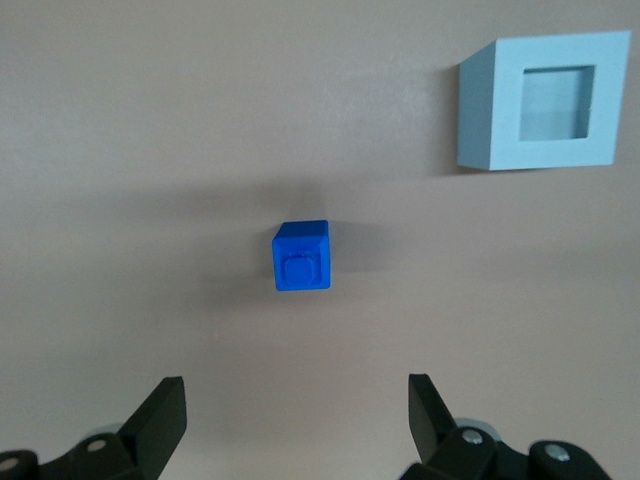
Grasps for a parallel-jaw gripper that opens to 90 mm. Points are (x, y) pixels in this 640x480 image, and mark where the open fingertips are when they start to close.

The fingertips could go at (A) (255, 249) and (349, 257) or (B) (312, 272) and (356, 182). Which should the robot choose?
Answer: A

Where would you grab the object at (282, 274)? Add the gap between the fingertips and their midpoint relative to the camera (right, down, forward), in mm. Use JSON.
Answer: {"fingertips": [[264, 260], [341, 254]], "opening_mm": 67, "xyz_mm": [-18, 14, 333]}

